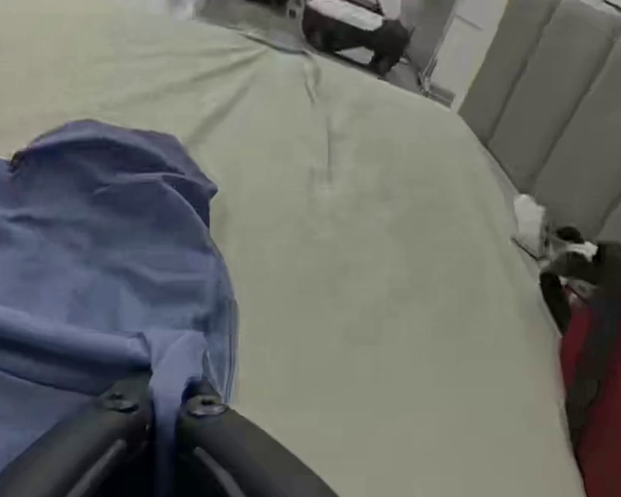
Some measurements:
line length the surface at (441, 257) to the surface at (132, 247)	326 mm
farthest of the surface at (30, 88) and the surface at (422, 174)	The surface at (422, 174)
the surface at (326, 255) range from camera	385 mm
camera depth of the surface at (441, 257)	465 mm
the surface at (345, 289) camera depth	366 mm
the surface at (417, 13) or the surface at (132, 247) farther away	The surface at (417, 13)
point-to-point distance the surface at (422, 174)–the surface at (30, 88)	518 mm
